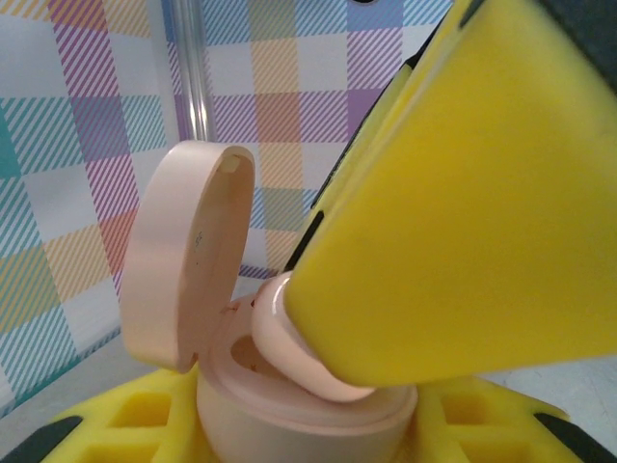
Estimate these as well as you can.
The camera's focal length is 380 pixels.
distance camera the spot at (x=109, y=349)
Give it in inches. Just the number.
21.3
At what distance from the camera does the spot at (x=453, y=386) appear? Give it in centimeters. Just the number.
6.8
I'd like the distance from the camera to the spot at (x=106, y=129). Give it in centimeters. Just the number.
56.2
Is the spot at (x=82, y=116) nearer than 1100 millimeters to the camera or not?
yes
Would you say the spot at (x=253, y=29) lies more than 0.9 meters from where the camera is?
no
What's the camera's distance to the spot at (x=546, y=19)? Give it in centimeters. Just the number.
2.7
